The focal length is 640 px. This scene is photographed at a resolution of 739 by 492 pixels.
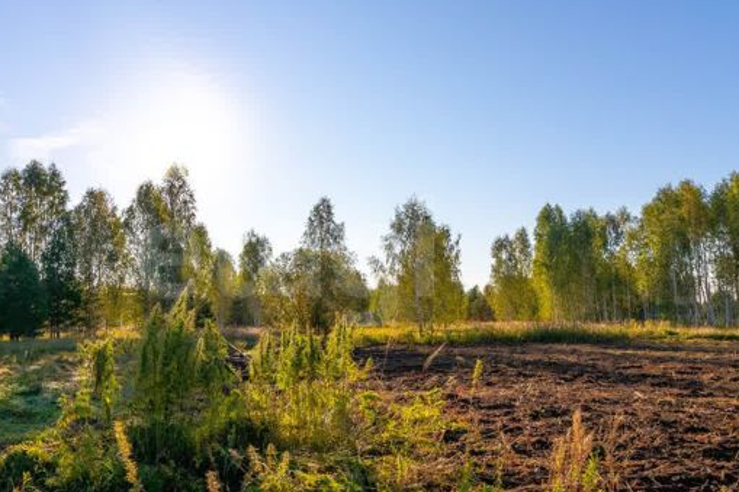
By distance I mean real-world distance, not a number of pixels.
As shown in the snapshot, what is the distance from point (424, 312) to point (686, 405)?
24228 mm

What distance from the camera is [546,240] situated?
4860 cm

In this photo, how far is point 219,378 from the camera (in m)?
7.42

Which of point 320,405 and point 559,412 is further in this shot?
point 559,412

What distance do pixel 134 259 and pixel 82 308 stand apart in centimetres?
491

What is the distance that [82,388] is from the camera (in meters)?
6.98

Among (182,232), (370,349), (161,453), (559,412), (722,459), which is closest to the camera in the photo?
(161,453)

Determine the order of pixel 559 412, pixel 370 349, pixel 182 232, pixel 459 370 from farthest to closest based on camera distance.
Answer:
1. pixel 182 232
2. pixel 370 349
3. pixel 459 370
4. pixel 559 412

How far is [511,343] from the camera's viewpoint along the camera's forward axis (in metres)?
31.2

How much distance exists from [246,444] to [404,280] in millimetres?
29273

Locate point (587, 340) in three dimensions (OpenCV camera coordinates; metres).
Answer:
(10.63, 4.79, 33.63)

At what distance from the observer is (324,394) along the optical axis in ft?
25.6

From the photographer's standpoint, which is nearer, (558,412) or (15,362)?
(558,412)

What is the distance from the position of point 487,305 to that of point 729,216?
25.0 metres

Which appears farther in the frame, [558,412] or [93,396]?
[558,412]

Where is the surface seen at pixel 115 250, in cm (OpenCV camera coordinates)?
(-1625, 33, 3927)

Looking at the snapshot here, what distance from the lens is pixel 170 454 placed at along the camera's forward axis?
667 centimetres

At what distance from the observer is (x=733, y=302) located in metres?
55.3

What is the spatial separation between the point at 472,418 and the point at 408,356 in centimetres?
1362

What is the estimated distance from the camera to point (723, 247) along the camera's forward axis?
4798cm

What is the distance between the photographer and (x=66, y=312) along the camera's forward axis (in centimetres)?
3495

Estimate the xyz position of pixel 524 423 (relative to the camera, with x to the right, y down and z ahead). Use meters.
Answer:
(2.29, 2.70, 10.02)

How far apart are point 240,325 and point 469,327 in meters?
14.8
